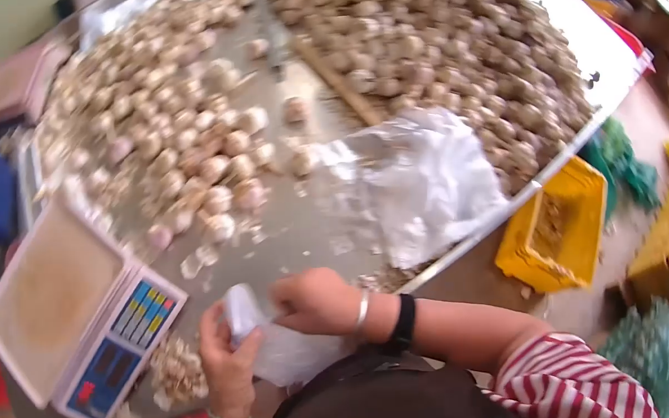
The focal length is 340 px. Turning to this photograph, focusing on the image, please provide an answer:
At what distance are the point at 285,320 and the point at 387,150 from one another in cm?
39.7

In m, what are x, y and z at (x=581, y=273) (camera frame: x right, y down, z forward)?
(0.983, 0.284, 1.083)

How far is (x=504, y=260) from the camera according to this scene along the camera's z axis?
1278mm

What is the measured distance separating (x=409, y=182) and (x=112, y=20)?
36.96 inches

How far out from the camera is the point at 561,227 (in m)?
1.367

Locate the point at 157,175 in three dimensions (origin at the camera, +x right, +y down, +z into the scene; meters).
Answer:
(-0.341, -0.060, 0.594)

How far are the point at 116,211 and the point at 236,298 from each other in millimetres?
407

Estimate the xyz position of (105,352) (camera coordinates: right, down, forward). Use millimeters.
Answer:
(-361, 246, 427)

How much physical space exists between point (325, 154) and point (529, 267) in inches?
39.30

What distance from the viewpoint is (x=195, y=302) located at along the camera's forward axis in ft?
1.779

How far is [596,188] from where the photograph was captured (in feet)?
4.042

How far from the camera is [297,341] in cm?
41.8

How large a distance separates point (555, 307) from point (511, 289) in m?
0.273

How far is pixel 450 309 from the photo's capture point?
0.366 meters

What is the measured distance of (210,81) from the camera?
2.330ft

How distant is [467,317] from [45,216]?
0.655m

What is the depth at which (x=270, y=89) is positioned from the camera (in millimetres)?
739

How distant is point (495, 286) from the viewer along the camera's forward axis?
1.300 meters
